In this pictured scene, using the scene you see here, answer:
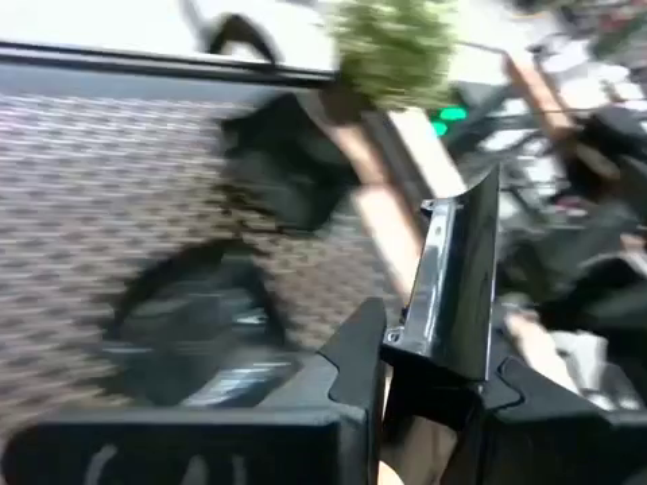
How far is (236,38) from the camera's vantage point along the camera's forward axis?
0.557 metres

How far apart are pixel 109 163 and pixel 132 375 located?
110 mm

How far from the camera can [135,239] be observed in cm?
22.6

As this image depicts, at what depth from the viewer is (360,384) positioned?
0.209ft

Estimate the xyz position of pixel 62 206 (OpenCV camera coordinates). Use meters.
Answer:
(-0.120, -0.016, 0.213)

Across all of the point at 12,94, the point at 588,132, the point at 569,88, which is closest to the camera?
the point at 12,94

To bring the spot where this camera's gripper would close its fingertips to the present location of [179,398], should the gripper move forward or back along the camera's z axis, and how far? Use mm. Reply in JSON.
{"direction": "forward", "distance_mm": 91}

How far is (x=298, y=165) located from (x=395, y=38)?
0.823 ft

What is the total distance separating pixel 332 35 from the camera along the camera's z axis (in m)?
0.509

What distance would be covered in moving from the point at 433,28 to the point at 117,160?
380 millimetres

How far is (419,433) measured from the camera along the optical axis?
0.270 ft

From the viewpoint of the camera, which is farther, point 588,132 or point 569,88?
point 569,88

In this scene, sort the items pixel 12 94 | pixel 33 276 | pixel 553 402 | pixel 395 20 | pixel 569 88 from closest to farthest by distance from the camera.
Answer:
pixel 553 402
pixel 33 276
pixel 12 94
pixel 395 20
pixel 569 88

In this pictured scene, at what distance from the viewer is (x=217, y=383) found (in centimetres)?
21.2

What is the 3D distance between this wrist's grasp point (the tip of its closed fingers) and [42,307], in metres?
0.159

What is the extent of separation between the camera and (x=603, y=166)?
256 millimetres

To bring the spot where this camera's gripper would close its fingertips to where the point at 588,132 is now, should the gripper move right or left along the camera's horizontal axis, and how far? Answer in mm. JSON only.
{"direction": "right", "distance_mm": 149}

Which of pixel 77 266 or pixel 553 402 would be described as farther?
pixel 77 266

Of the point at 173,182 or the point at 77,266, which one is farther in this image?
the point at 173,182

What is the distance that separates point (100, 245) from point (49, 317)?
0.129 feet

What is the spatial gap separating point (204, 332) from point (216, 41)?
0.462 meters

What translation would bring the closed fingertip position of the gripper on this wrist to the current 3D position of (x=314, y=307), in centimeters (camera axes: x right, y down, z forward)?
(-2.5, 2.0, 16.4)

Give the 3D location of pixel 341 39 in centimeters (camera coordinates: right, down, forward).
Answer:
(2.2, -23.1, 49.7)

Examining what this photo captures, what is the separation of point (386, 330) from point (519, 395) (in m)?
0.030

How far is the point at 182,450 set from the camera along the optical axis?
0.036m

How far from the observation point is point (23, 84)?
0.745 ft

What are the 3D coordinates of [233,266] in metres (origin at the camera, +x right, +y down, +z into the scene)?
(-0.050, 0.013, 0.251)
